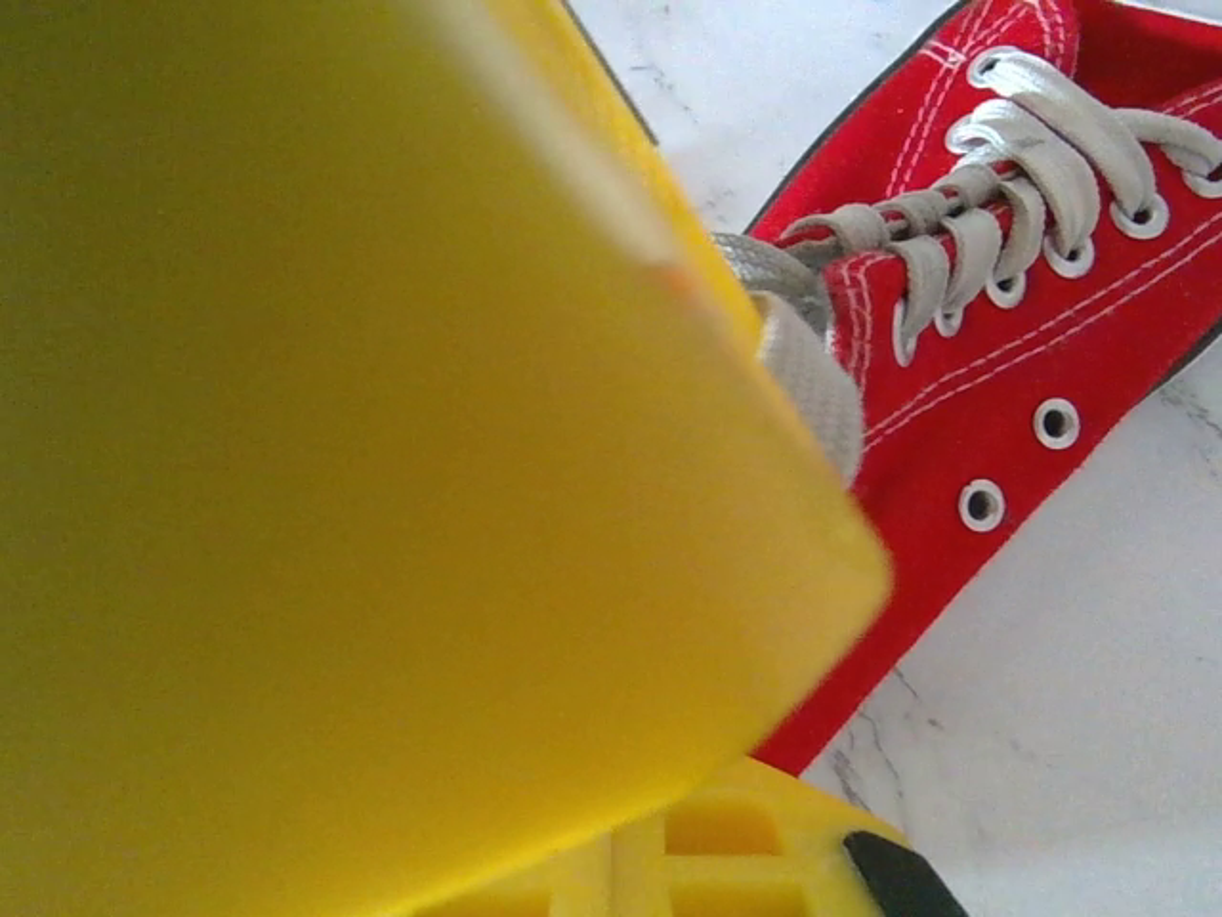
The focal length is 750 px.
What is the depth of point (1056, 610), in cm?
14.6
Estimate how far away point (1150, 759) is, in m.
0.135
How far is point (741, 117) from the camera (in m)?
0.201
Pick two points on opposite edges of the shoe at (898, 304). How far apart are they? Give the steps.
True span ≈ 7.8 cm
Endpoints: (779, 191), (1072, 470)
Span in pixels = √((1072 − 779)² + (470 − 191)²) = 405 px
